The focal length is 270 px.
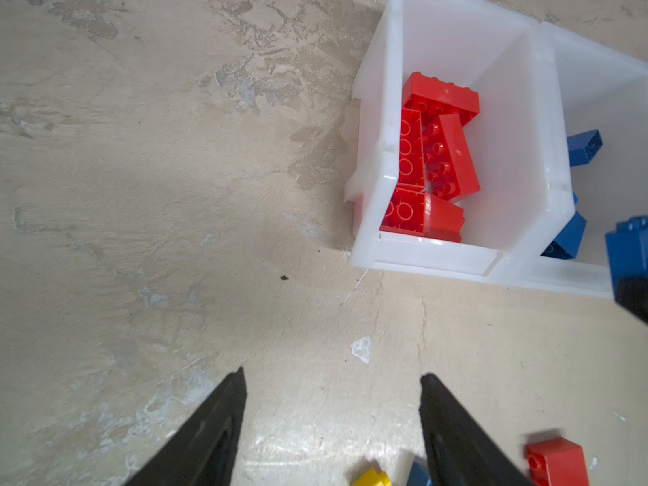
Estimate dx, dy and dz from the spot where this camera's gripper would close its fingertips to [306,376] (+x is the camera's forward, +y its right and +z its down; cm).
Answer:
(9.6, -1.5, 3.8)

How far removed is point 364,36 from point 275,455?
331mm

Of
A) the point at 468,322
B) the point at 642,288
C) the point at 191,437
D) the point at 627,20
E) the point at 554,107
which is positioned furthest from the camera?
the point at 627,20

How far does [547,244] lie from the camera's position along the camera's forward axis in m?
0.177

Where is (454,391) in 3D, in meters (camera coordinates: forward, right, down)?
(0.211, 0.102, 0.108)

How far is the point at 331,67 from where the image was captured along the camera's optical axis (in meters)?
0.242

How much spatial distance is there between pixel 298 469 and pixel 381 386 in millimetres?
73

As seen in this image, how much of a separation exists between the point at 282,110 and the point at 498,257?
19.7 centimetres

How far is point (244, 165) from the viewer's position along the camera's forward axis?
0.209 metres

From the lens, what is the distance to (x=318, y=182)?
0.219 meters

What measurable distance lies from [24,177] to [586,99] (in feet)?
1.462

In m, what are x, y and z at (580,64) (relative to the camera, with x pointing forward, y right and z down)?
(0.210, 0.209, -0.136)

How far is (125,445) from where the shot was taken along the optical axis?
6.48 inches

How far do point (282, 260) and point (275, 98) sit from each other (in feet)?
0.415

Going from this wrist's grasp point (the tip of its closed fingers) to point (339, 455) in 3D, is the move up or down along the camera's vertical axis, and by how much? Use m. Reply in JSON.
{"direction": "down", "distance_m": 0.085}

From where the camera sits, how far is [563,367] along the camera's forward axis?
236mm

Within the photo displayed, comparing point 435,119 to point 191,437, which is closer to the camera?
point 191,437

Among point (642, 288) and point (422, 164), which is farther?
point (422, 164)

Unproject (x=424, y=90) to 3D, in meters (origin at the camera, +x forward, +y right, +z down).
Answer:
(0.217, 0.083, -0.117)

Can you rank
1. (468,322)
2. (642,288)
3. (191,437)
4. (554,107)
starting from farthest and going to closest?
(468,322)
(554,107)
(642,288)
(191,437)

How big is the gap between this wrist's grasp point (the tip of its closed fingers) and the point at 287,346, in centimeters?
10.2

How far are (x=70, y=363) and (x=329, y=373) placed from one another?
0.508 ft

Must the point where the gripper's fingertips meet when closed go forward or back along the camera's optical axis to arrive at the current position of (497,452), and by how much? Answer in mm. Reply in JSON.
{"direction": "back", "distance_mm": 34}

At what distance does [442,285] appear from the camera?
22.6 cm

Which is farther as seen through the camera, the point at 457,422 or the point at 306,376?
the point at 306,376

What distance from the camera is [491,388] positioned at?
0.716 ft

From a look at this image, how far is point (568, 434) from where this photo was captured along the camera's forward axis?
225 millimetres
